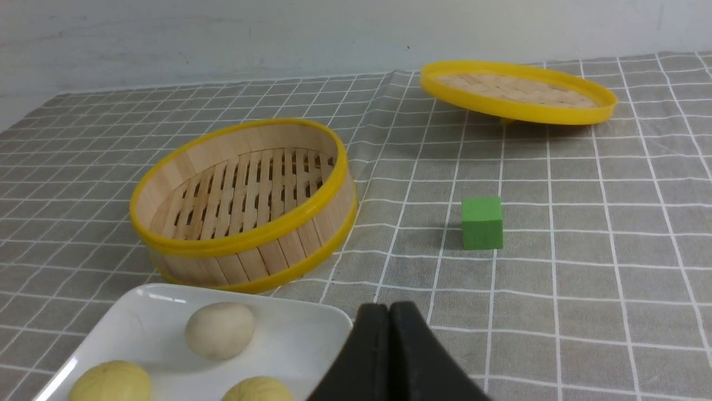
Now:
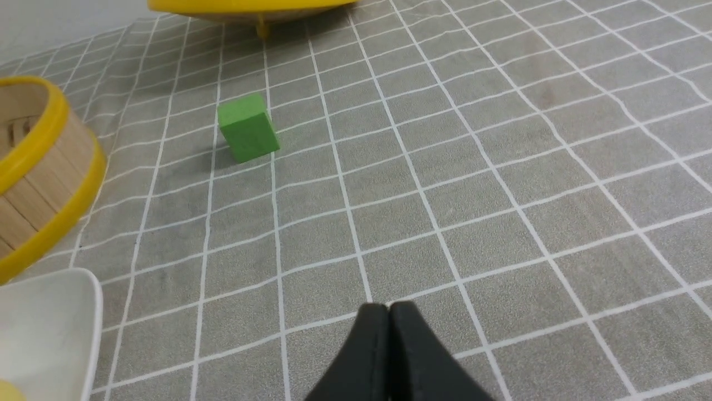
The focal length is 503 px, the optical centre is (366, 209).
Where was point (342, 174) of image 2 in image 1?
[557, 297]
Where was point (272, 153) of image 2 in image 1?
[495, 251]
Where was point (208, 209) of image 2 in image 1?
[434, 285]
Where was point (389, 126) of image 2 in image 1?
[611, 263]
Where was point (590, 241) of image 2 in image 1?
out of view
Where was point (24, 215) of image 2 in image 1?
[302, 245]
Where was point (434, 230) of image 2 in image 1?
[634, 391]
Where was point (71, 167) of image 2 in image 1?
[339, 213]
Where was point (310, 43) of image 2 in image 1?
[548, 145]
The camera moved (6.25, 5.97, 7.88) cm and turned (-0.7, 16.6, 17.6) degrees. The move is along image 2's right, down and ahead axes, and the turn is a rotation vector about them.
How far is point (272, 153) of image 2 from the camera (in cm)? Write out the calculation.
Same point in image 1: (495, 251)
Lens distortion: small
Corrected for the turn = (495, 251) rotated by (0.7, -16.6, -17.6) degrees = (354, 226)
Disparity in x = 354 − 272 = 82 px
Pixels from centre = 354 − 366 = -12 px
Depth = (focal length × move right − pixels from centre × move ahead) ÷ disparity = (503 × 6.25 − (-12) × 7.88) ÷ 82 = (3143.75 − (-94.56)) ÷ 82 = 3238.31 ÷ 82 = 39.5 cm
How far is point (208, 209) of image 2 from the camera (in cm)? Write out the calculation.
Same point in image 1: (434, 285)
Lens distortion: small
Corrected for the turn = (434, 285) rotated by (0.7, -16.6, -17.6) degrees = (308, 277)
Disparity in x = 308 − 208 = 100 px
Pixels from centre = 308 − 366 = -58 px
Depth = (focal length × move right − pixels from centre × move ahead) ÷ disparity = (503 × 6.25 − (-58) × 7.88) ÷ 100 = (3143.75 − (-457.04)) ÷ 100 = 3600.79 ÷ 100 = 36.0 cm
